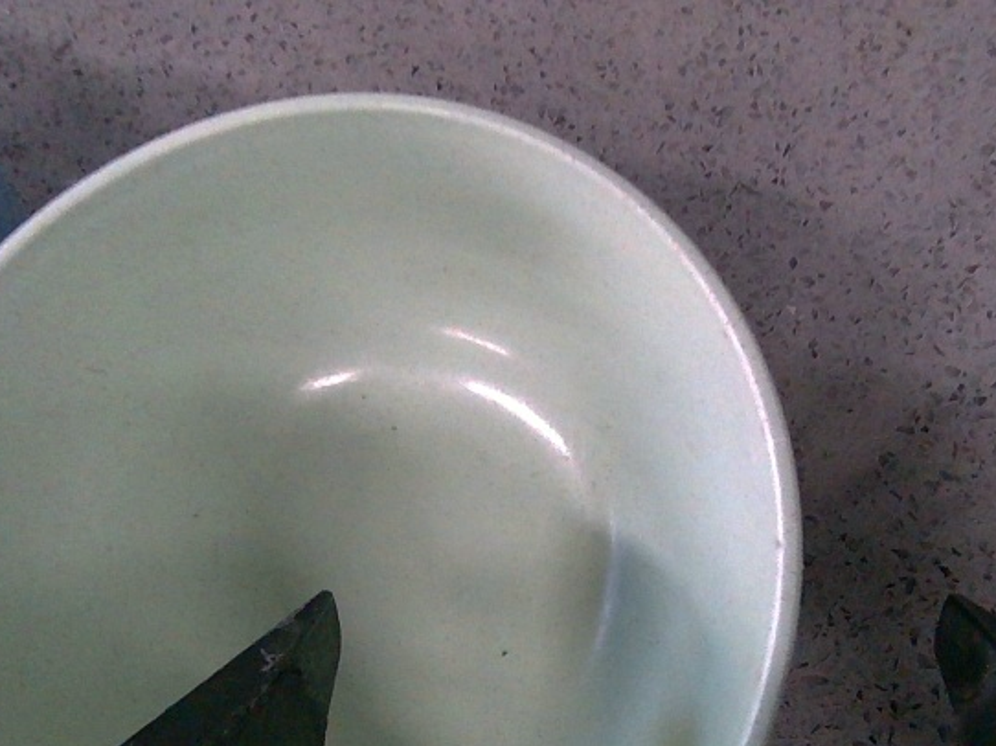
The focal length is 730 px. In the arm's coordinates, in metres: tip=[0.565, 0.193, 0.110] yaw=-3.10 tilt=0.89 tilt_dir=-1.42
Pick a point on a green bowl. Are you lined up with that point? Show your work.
Green bowl: at (375, 350)
Going straight down, the gripper lands at: (630, 638)
Error right in the image ≈ -0.053 m
Error up in the image ≈ 0.058 m
Image right, in the arm's axes = (cos(yaw), sin(yaw)) = (cos(-3.10), sin(-3.10)) = (-0.999, -0.042)
Image up, in the arm's axes = (-sin(yaw), cos(yaw)) = (0.042, -0.999)
Move = error right * image right + error up * image up = -0.053 * (-0.999, -0.042) + 0.058 * (0.042, -0.999) = (0.055, -0.056) m
New position = tip + move = (0.565, 0.193) + (0.055, -0.056) = (0.620, 0.137) m
Length of the move = sqrt(0.055^2 + (-0.056)^2) = 0.078 m
Lined up (within 0.02 m)? 0.078 >= 0.02, so no
